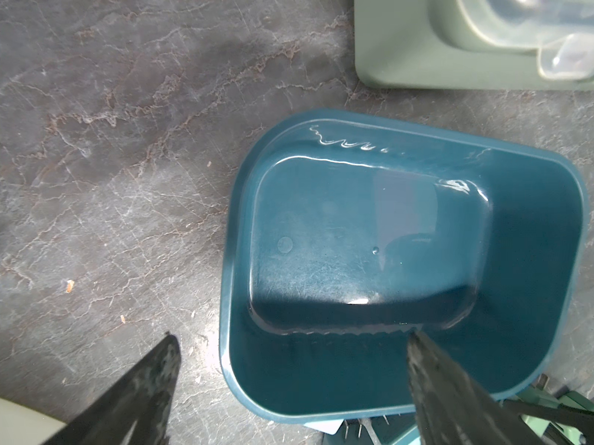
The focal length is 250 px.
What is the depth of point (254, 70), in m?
0.17
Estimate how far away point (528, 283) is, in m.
0.20
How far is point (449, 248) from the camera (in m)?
0.23
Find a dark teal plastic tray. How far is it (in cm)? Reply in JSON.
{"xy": [397, 227], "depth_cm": 21.2}
